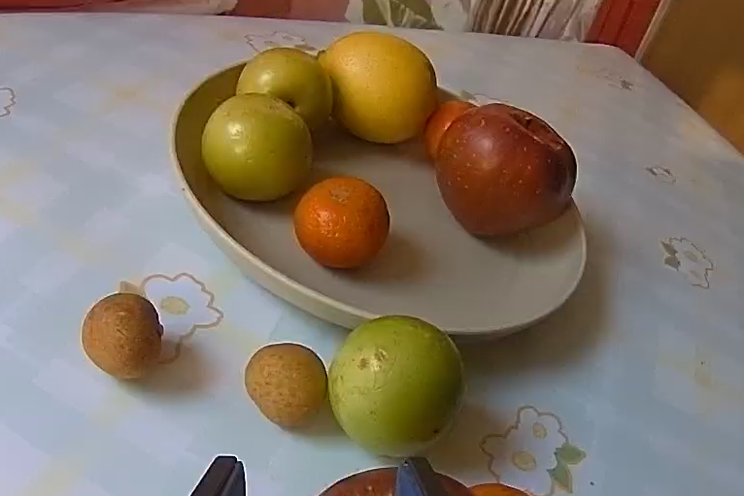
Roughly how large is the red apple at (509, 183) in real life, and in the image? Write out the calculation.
Physical size ≈ 5.8 cm
Edges: (488, 104), (522, 230)
Apparent size = sqrt((522 - 488)^2 + (230 - 104)^2) = 131 px
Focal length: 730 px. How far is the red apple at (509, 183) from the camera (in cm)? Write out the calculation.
Depth = focal length * physical size / apparent size = 730 * 5.8 / 131 = 32.3 cm
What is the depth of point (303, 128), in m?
0.299
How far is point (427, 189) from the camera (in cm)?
35.6
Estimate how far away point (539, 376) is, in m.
0.292
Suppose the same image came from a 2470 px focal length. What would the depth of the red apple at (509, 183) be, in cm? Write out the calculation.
Depth = focal length * physical size / apparent size = 2470 * 5.8 / 131 = 109.4 cm
